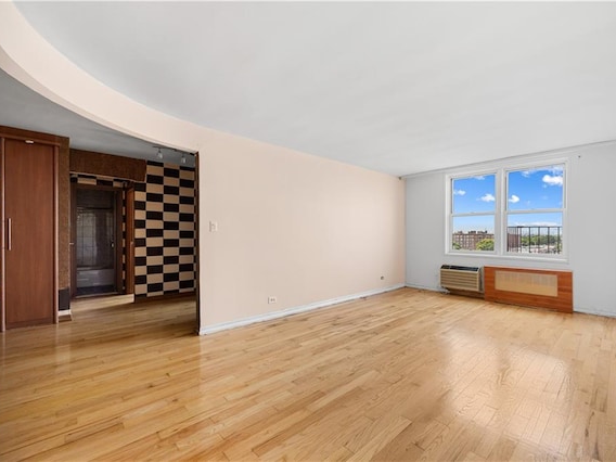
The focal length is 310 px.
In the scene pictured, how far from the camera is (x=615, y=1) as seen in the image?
5.37 ft

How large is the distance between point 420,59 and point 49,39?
2542mm

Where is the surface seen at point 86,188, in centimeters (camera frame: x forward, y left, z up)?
(578, 405, 79)

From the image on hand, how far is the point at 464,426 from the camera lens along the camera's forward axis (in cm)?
188

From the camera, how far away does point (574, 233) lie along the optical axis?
14.7 ft

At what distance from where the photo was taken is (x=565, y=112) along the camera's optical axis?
3.12 m

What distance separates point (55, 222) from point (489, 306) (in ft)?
21.5

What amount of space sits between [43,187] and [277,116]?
3.35 m

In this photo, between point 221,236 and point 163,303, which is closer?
point 221,236

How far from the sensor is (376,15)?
178 centimetres

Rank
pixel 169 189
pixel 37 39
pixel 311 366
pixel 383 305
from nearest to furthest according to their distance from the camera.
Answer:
pixel 37 39 < pixel 311 366 < pixel 383 305 < pixel 169 189

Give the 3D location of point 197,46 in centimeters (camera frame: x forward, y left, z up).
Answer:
(214, 75, 127)

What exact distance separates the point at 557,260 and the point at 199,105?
18.2ft

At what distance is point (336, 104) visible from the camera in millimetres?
3049

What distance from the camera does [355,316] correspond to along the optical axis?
4.44 metres

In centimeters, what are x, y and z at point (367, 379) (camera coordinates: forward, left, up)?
(253, -50, -123)

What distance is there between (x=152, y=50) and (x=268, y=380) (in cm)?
265

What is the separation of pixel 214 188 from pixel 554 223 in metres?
5.23

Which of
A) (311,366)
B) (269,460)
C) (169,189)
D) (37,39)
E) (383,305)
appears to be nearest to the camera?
(269,460)

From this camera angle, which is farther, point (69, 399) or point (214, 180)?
point (214, 180)

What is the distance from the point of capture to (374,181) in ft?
20.0

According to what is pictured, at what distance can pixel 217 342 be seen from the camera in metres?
3.47
